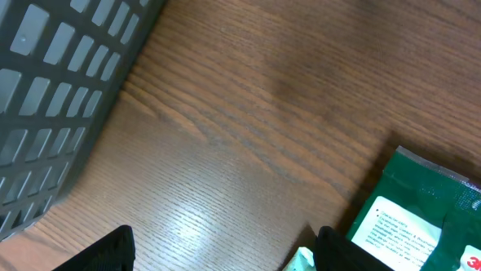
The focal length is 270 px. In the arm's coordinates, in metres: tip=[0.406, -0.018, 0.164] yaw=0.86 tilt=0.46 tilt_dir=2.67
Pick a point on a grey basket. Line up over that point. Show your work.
Grey basket: pixel (49, 50)
Going straight down, the gripper lands at: (241, 179)
Offset right in the image ≈ -0.109 m
Offset up in the image ≈ 0.090 m
Image right, in the arm's axes = (cos(yaw), sin(yaw)) = (cos(0.86), sin(0.86)) = (0.652, 0.758)
Image up, in the arm's axes = (-sin(yaw), cos(yaw)) = (-0.758, 0.652)
Move = offset right · image right + offset up · image up = -0.109 · (0.652, 0.758) + 0.090 · (-0.758, 0.652) = (-0.139, -0.024) m
Target = tip + move = (0.406, -0.018) + (-0.139, -0.024) = (0.267, -0.042) m
Length of the move = √((-0.139)² + (-0.024)²) = 0.141 m
Lined up before the move (within 0.02 m)? 0.141 ≥ 0.02, so no
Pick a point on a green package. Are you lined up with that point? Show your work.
Green package: pixel (417, 227)
Going straight down, the gripper lands at: (241, 179)
Offset right in the image ≈ 0.141 m
Offset up in the image ≈ -0.029 m
Image right, in the arm's axes = (cos(yaw), sin(yaw)) = (cos(0.86), sin(0.86)) = (0.652, 0.758)
Image up, in the arm's axes = (-sin(yaw), cos(yaw)) = (-0.758, 0.652)
Move = offset right · image right + offset up · image up = 0.141 · (0.652, 0.758) + (-0.029) · (-0.758, 0.652) = (0.114, 0.088) m
Target = tip + move = (0.406, -0.018) + (0.114, 0.088) = (0.520, 0.070) m
Length of the move = √(0.114² + 0.088²) = 0.144 m
Lined up (within 0.02 m)? 0.144 ≥ 0.02, so no
